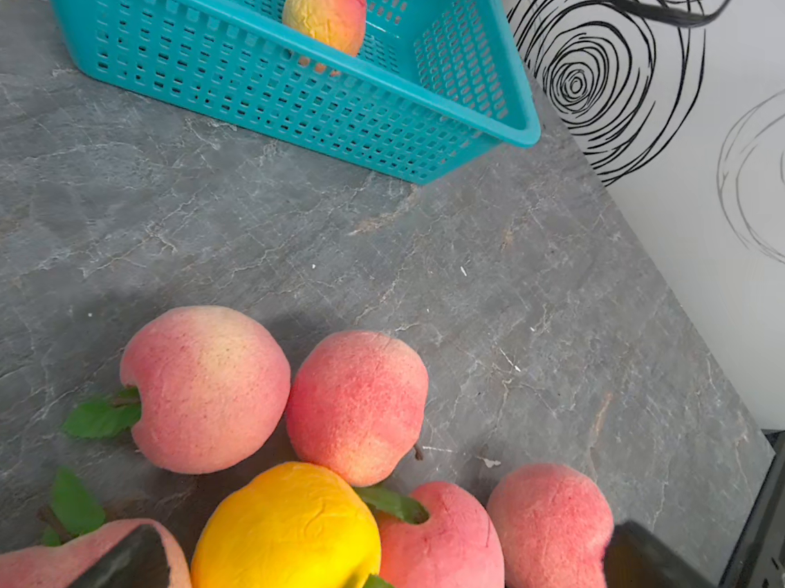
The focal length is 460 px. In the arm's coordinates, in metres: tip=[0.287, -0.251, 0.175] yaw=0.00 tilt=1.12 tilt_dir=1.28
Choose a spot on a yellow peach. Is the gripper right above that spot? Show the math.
Yellow peach: pixel (285, 571)
Going straight down, the gripper lands at: (230, 568)
Offset right in the picture ≈ 0.018 m
Offset up in the picture ≈ -0.001 m
Picture right, in the arm's axes = (cos(yaw), sin(yaw)) = (cos(0.00), sin(0.00)) = (1.000, 0.000)
Picture up, in the arm's axes = (-sin(yaw), cos(yaw)) = (0.000, 1.000)
Move = offset right × picture right + offset up × picture up = 0.018 × (1.000, 0.000) + (-0.001) × (0.000, 1.000) = (0.018, -0.001) m
Goal = tip + move = (0.287, -0.251) + (0.018, -0.001) = (0.305, -0.252) m
Distance to move = √(0.018² + (-0.001)²) = 0.018 m
Lined up (within 0.02 m)? 0.018 < 0.02, so yes
